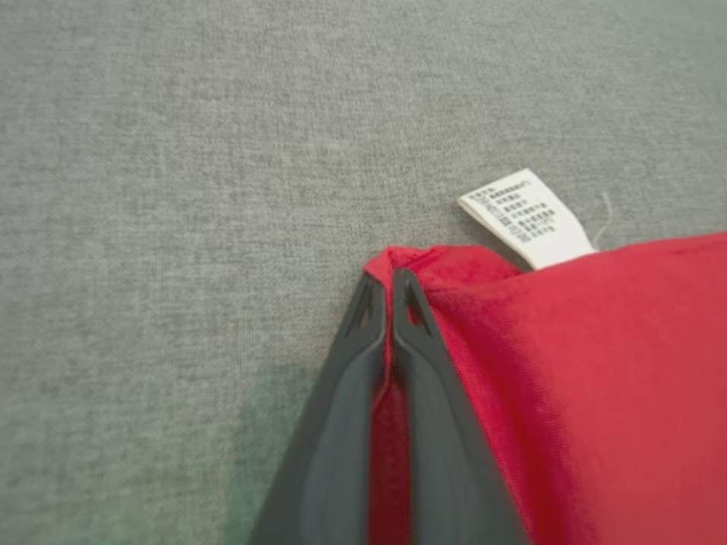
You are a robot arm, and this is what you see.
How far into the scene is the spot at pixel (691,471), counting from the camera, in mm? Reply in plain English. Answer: The spot at pixel (691,471) appears at a camera distance of 87 millimetres.
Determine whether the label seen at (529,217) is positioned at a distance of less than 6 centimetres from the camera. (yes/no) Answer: no
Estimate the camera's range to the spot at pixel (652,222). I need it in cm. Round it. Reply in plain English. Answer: From the viewpoint of this photo, the spot at pixel (652,222) is 11 centimetres away.
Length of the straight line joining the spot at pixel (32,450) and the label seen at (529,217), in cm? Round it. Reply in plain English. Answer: The Euclidean distance from the spot at pixel (32,450) to the label seen at (529,217) measures 12 centimetres.
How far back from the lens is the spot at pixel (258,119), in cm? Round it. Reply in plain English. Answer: The distance from the camera to the spot at pixel (258,119) is 10 centimetres.
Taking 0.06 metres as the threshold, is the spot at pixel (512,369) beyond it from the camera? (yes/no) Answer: yes
